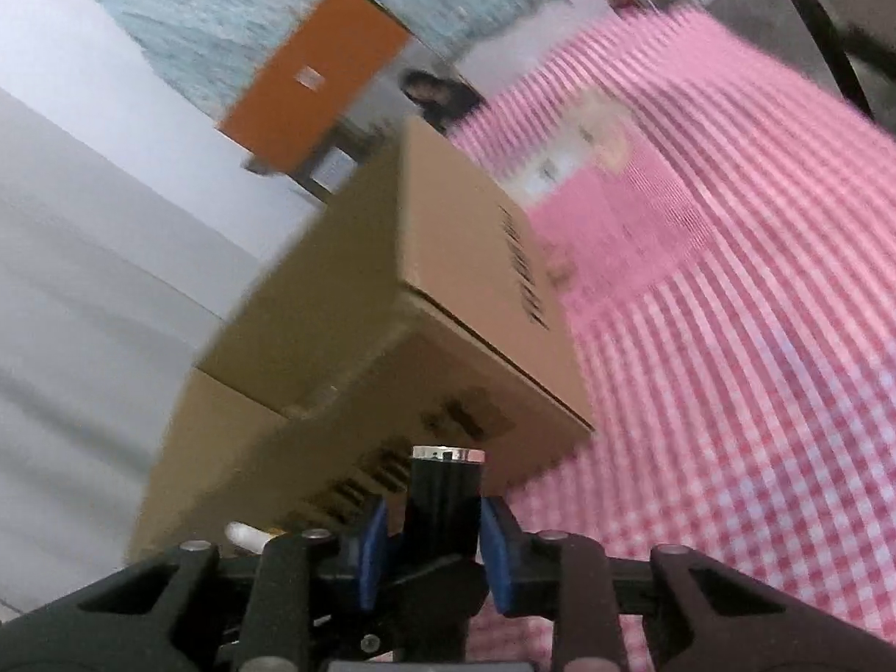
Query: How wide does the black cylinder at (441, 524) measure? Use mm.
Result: 18 mm wide.
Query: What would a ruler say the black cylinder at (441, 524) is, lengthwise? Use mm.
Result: Estimated 27 mm.
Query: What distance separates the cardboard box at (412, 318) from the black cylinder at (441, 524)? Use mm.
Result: Close to 68 mm.
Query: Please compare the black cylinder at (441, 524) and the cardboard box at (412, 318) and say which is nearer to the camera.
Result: The closer one is the black cylinder.
